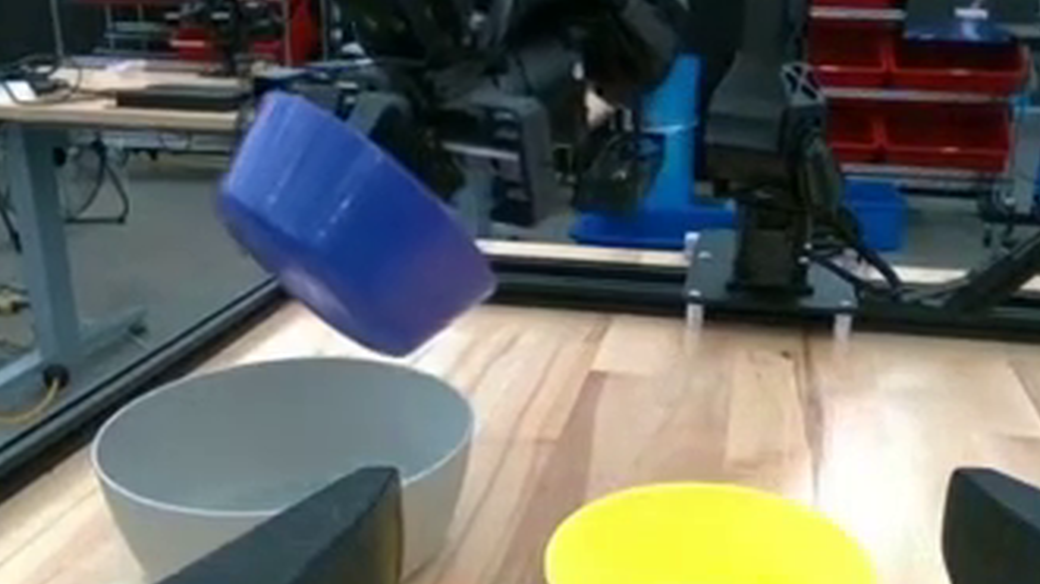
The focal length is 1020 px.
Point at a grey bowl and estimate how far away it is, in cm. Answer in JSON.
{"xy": [227, 444], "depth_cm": 48.0}
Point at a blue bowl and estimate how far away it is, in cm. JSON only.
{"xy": [334, 215], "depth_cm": 35.6}
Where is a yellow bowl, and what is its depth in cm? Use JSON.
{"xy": [711, 582], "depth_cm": 41.7}
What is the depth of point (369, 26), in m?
0.458
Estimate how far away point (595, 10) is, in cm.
53.7
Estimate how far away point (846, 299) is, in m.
0.744
